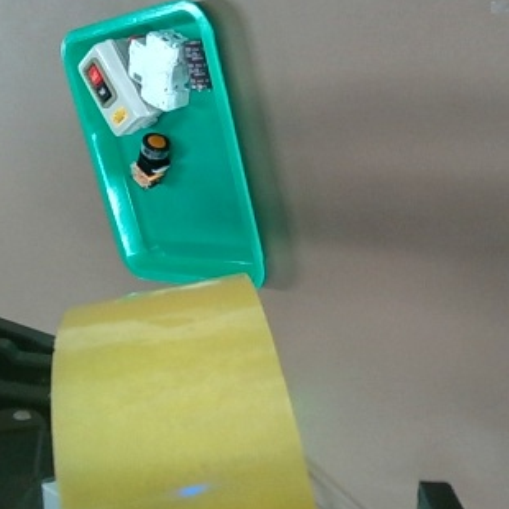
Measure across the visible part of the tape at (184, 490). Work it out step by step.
Real span: about 4.5 cm
Opposite edges: (63, 506), (305, 461)
Apparent span = sqrt((305 - 63)^2 + (506 - 461)^2) = 246 px
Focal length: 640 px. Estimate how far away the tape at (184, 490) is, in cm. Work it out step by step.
Distance = focal length * real span / apparent span = 640 * 4.5 / 246 = 11.7 cm
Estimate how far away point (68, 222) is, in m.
1.024
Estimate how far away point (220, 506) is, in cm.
11.7
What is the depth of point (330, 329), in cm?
75.6
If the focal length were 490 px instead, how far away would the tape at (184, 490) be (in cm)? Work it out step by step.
Distance = focal length * real span / apparent span = 490 * 4.5 / 246 = 9.0 cm
